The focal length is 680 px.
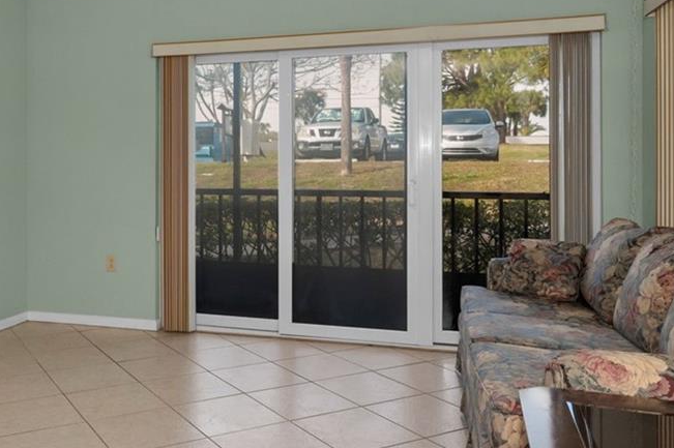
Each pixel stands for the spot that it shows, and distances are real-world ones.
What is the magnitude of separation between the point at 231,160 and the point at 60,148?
1268 mm

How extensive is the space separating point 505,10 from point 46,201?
10.8 ft

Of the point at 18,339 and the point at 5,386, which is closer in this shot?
the point at 5,386

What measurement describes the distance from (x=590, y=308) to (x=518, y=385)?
1484mm

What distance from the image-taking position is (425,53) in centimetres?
431

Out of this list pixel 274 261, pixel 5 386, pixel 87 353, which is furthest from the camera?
pixel 274 261

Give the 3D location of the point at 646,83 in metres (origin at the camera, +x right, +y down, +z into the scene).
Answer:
(1.59, -0.77, 4.03)

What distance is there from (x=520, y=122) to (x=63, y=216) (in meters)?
3.10

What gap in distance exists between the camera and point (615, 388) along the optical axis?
1790mm

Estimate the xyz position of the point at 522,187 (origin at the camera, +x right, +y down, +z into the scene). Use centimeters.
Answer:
(104, -23, 439)

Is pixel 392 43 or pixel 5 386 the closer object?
pixel 5 386

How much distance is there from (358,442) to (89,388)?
4.59ft

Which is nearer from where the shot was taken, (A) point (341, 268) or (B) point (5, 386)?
(B) point (5, 386)

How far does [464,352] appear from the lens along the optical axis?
318 centimetres

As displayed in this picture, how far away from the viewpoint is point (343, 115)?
4467 mm

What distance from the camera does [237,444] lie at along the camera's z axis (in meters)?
2.79

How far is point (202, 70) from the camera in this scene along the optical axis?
4.61 meters

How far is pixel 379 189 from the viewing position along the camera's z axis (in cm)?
448

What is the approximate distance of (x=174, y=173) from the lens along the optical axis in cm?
454

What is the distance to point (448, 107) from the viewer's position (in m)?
4.37

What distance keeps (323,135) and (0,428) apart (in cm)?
265

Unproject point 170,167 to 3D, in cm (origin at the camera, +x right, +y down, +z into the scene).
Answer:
(-117, -40, 454)

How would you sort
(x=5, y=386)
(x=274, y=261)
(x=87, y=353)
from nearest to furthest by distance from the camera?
(x=5, y=386)
(x=87, y=353)
(x=274, y=261)
